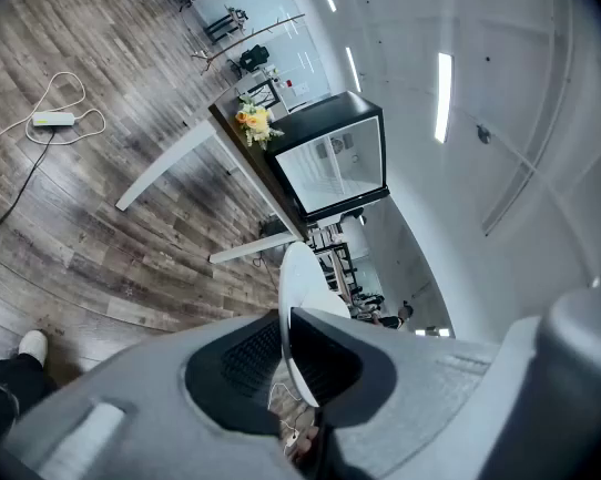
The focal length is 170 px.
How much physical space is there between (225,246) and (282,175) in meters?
0.98

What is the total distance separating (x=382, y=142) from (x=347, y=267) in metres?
3.47

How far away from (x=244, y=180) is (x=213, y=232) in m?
1.07

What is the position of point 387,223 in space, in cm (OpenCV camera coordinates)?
(218.8, -39.5, 396.0)

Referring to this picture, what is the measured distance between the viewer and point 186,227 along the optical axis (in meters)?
1.03

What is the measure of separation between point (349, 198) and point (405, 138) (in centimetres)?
294.7

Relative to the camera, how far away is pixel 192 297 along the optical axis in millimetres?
928

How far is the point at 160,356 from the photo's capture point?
1.82 inches

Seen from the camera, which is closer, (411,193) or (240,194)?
(240,194)

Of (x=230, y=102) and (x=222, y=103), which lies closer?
(x=222, y=103)

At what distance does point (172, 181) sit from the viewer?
968 mm

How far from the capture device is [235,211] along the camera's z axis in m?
1.69

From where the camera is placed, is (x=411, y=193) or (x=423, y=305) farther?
(x=423, y=305)

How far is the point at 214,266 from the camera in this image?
119.8 cm

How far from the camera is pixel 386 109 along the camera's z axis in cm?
267.1

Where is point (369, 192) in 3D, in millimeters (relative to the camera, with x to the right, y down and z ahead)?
(364, -245, 823)

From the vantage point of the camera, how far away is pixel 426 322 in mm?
3331
